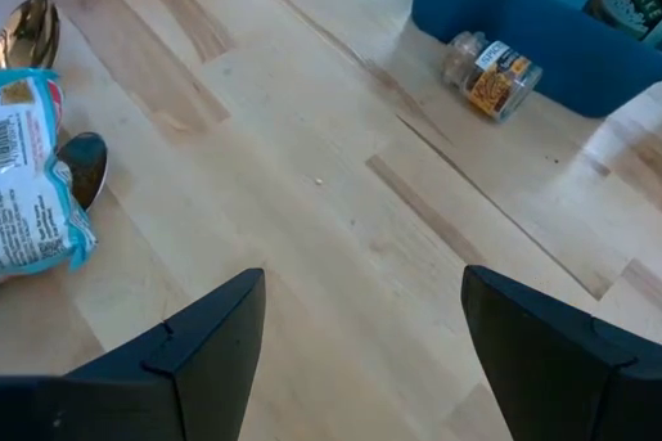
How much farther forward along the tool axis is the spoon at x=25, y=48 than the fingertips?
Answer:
Along the gripper's pointing direction, the spoon at x=25, y=48 lies ahead of the fingertips by 17.9 cm.
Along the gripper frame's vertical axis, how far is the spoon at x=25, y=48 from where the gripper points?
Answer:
For the arm to point straight at the spoon at x=25, y=48, its up/down shift in the gripper's frame is 6.4 cm up.
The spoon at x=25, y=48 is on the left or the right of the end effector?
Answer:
For alignment with the spoon at x=25, y=48, the direction of travel is left.
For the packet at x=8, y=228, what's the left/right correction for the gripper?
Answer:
The sideways correction needed to align the end effector with the packet at x=8, y=228 is 15.5 cm left.
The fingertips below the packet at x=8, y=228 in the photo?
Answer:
Yes.
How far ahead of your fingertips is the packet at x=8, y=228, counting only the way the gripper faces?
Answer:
Depth-wise, along the approach, the packet at x=8, y=228 lies in front of the fingers by 7.4 cm.
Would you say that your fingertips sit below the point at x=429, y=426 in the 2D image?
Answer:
No.
